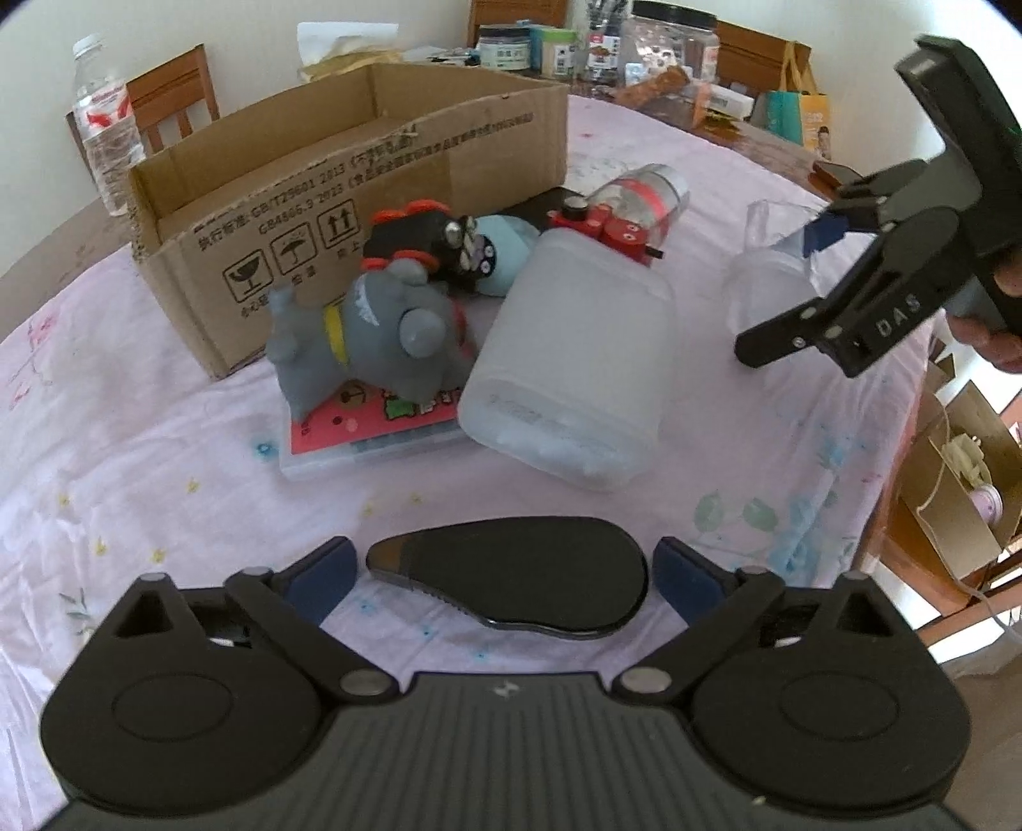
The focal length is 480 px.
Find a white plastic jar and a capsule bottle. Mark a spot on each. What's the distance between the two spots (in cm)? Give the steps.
White plastic jar: at (569, 365), depth ≈ 14.0 cm
Capsule bottle: at (646, 199), depth ≈ 21.1 cm
Difference in the image plane ≈ 10.9 cm
Depth difference = 21.1 - 14.0 = 7.1 cm
Straight-line distance = √(difference in the image plane² + depth difference²) = √(10.9² + 7.1²) = 13.0 cm
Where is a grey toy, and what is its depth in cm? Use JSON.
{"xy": [377, 333], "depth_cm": 14.8}
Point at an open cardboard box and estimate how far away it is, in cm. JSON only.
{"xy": [333, 173], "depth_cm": 17.3}
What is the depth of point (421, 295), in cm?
16.0
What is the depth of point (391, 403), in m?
0.18
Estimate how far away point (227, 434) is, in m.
0.18
